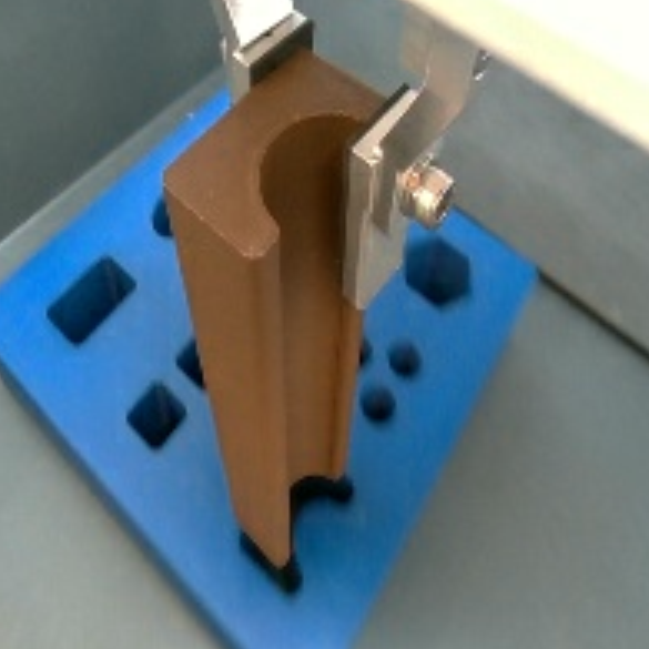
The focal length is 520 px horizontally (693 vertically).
**Question:** depth from camera for the board near (11, 327)
Measure in mm.
**Answer:** 260

**Question:** Give me the direct distance from the spot at (134, 224) to the board near (11, 327). Measure in mm.
**Answer:** 80

**Question:** Between the spot at (84, 544) and the spot at (18, 88), which is at greater depth?
**Answer:** spot at (18, 88)

**Question:** I'm checking: the spot at (321, 111) further than 250 millimetres from the camera?
**Answer:** no

